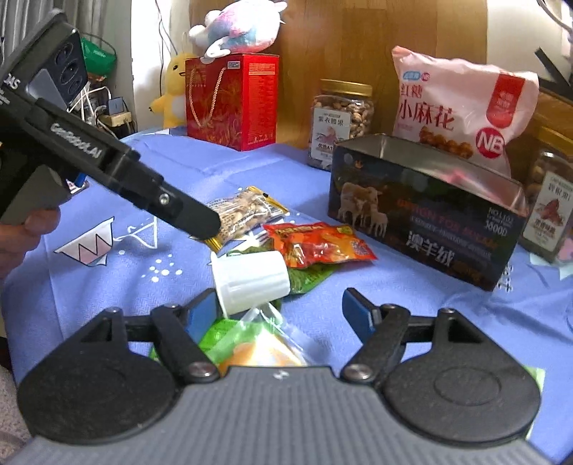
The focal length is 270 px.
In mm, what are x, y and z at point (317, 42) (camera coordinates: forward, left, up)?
(428, -72, 369)

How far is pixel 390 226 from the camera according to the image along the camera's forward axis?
9.59 inches

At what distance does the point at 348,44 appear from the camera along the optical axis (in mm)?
394

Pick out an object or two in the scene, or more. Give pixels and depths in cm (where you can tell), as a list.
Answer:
- open dark rectangular tin (423, 211): 21.2 cm
- white ribbed cup (250, 281): 14.1 cm
- blue tablecloth (107, 286): 18.9 cm
- green plastic snack packet (229, 336)

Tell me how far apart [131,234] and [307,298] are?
194mm

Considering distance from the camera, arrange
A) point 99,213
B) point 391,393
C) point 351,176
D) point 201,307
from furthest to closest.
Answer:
point 99,213
point 351,176
point 201,307
point 391,393

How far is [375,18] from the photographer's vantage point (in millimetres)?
335

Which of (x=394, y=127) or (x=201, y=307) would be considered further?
(x=394, y=127)

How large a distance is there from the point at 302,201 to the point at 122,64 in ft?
2.846

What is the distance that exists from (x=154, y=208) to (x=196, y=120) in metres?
0.488

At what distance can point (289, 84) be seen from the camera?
0.510m

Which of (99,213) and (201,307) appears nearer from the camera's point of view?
(201,307)

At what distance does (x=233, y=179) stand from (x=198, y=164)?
92 millimetres

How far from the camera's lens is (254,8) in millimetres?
374

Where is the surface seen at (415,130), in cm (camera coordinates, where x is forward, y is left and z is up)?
(33.7, -19.7, 14.6)

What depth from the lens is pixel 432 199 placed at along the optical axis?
0.202 metres

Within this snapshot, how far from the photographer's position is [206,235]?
14.9 centimetres

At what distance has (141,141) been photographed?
0.519 m
